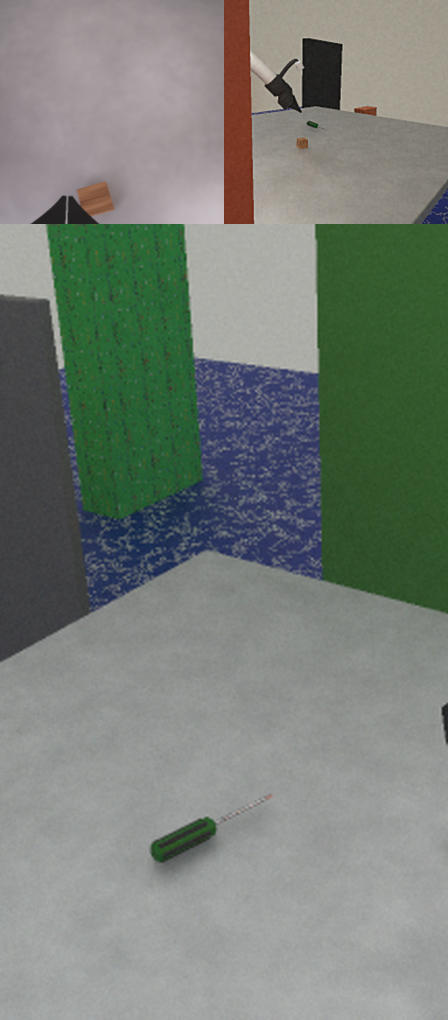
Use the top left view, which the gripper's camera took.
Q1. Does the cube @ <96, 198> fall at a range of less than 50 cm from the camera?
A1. Yep.

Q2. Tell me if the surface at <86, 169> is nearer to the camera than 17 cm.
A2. Nope.

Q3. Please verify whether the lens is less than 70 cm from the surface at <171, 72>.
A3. Yep.

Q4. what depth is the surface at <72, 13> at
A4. 37.9 cm.

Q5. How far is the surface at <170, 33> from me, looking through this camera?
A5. 34.8 cm.

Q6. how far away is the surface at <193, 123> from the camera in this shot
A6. 28.9 cm.

